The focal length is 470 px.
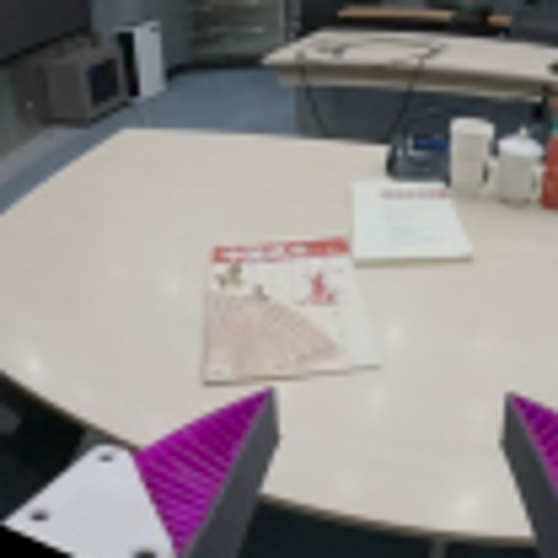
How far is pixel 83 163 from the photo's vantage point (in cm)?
114.8

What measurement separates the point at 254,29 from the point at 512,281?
17.260ft

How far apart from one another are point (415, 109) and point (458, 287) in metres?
1.51

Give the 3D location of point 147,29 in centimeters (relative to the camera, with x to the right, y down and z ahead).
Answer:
(-141.6, -232.8, 400.3)

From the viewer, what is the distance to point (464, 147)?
2.481ft

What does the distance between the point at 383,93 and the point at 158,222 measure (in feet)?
4.92

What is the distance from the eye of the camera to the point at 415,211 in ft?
2.56

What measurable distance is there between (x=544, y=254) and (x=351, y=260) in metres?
0.31

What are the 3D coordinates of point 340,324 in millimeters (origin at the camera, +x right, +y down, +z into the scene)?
(76, 58, 590)

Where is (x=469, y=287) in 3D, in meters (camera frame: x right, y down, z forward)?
(0.265, 0.015, 0.624)

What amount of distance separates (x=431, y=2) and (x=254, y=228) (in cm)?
484.5

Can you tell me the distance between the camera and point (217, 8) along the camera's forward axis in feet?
16.14

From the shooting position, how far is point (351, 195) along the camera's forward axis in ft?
2.85

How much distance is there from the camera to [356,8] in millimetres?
3604

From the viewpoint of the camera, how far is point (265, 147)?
109.5cm

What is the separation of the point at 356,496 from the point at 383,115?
192.9cm

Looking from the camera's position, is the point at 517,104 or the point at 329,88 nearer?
the point at 517,104

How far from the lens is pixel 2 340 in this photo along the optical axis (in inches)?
24.61

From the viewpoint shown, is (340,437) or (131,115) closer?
(340,437)

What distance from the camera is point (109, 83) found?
388.2 cm

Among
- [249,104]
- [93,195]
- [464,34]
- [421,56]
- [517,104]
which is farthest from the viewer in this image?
[249,104]

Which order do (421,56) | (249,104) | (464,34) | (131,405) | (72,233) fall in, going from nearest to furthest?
(131,405)
(72,233)
(421,56)
(464,34)
(249,104)

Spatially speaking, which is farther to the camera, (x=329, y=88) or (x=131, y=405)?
(x=329, y=88)
